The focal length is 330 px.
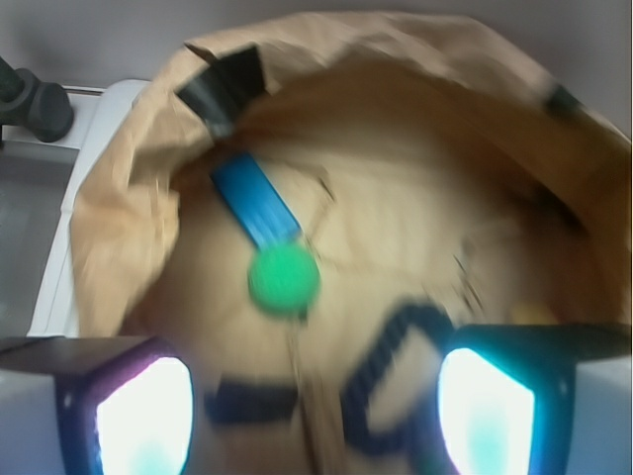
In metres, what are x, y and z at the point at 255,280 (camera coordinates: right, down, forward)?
(-0.027, 0.023, 0.195)

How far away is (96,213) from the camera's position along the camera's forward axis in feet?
0.406

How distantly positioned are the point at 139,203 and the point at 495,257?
0.748ft

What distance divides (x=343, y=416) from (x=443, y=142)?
19.6 cm

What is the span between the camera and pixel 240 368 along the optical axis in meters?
0.208

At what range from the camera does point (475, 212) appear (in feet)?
0.765

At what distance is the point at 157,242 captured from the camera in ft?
0.392

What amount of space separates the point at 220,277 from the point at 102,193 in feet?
0.351

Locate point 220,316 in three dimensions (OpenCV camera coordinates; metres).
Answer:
(-0.053, 0.048, 0.214)

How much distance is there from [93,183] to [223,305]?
115 mm

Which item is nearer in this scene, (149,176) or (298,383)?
(149,176)

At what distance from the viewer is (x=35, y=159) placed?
0.836 ft

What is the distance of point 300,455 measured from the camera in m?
0.199

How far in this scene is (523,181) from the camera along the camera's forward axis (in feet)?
0.740

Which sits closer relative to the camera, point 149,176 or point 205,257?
point 149,176

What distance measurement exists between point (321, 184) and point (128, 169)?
14.2 centimetres

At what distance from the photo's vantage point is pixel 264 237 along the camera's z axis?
21.6 centimetres

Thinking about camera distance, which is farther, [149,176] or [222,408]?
[222,408]

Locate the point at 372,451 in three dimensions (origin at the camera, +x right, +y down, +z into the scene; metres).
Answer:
(0.045, 0.133, 0.200)

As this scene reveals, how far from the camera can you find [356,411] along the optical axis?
206 mm

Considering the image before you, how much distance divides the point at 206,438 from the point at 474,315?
195 millimetres
